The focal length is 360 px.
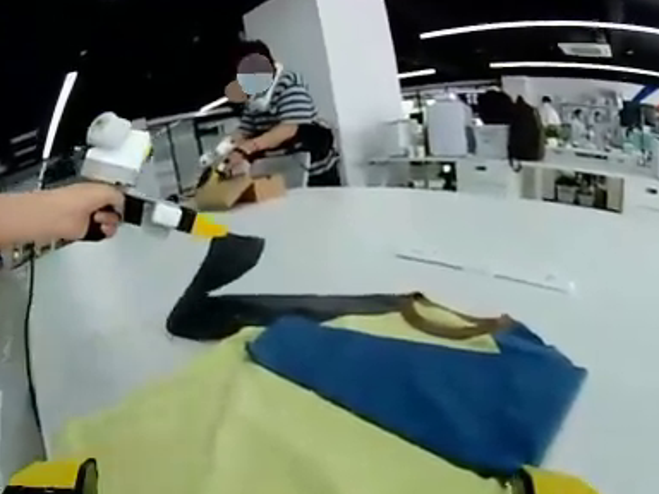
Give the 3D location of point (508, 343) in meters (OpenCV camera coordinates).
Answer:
(0.180, 0.090, 0.321)

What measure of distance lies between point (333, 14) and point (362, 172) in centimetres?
145.1

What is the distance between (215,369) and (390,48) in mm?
3616

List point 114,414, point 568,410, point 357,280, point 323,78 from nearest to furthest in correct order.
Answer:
point 568,410, point 114,414, point 357,280, point 323,78

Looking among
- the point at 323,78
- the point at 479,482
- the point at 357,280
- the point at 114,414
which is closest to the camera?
the point at 479,482

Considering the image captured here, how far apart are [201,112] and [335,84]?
352.9 cm

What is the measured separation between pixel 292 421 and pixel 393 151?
9.045 feet

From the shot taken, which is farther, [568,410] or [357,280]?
[357,280]

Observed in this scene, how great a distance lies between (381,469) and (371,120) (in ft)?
10.403

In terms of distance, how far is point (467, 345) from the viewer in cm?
33.3

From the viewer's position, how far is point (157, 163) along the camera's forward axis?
5547 millimetres

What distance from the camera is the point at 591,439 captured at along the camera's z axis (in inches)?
7.60

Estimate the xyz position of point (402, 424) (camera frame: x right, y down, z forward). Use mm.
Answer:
(58, 133, 250)

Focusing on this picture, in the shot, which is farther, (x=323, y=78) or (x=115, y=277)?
(x=323, y=78)

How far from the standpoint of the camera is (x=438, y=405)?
260mm

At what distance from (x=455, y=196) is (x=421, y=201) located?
0.119 metres

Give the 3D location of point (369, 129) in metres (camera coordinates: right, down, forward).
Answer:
(0.362, -1.038, 3.081)

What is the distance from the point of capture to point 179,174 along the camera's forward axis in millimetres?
5733

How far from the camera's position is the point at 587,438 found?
0.196 m

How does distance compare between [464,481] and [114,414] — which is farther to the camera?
[114,414]

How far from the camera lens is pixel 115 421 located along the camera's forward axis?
0.901 feet

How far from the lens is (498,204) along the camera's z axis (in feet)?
2.927

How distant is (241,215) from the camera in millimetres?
1194
